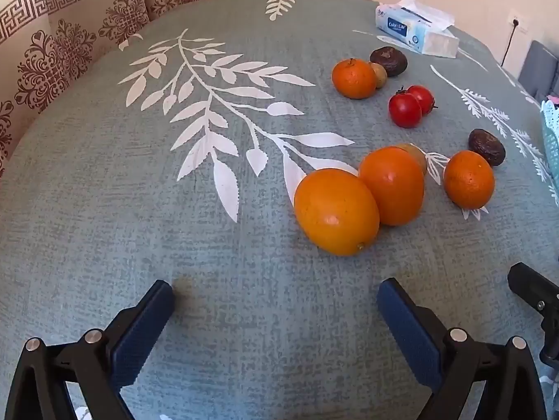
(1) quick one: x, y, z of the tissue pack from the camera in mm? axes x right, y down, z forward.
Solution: (199, -280, 267)
